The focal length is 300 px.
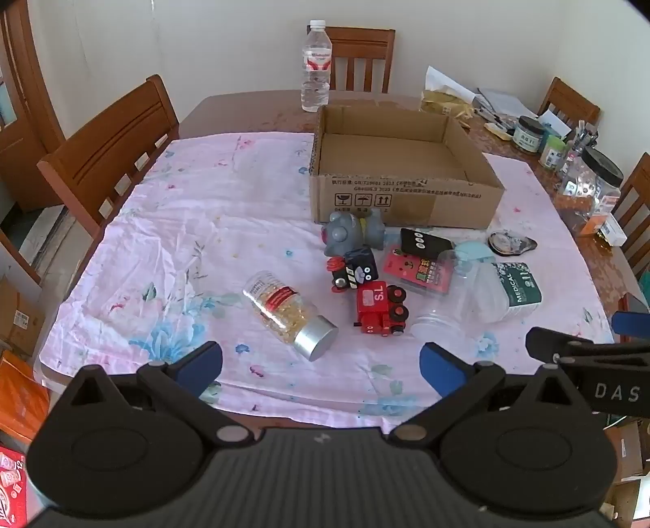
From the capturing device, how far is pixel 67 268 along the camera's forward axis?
124.3 centimetres

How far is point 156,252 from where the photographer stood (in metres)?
0.352

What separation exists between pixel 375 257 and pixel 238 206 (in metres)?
0.201

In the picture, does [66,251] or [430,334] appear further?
[66,251]

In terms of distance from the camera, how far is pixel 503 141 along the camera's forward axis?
59.3 centimetres

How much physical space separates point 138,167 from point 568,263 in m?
0.864

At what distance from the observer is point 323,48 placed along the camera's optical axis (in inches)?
19.81

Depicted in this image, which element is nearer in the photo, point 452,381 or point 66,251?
point 452,381

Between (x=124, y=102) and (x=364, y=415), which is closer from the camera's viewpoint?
(x=364, y=415)

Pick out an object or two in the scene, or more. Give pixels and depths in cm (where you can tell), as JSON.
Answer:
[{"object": "MEDICAL cotton-swab box", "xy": [516, 286], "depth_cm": 27.9}, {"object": "water bottle", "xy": [316, 67]}, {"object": "grey toy", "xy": [352, 232], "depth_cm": 33.3}, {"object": "clear plastic jar", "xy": [455, 301]}, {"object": "red toy train", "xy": [380, 309], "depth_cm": 28.1}, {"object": "black toy train", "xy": [354, 270], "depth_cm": 29.2}]

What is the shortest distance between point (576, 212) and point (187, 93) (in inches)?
65.02

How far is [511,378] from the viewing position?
0.080m

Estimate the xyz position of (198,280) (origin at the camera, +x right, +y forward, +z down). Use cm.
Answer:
(-14.1, 32.8, 0.8)

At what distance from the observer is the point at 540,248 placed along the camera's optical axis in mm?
371

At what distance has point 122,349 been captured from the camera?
269 mm

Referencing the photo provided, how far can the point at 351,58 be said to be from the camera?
110.3 centimetres

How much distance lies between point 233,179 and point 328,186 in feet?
0.617

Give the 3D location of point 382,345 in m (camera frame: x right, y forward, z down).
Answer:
(0.059, 0.286, 0.071)
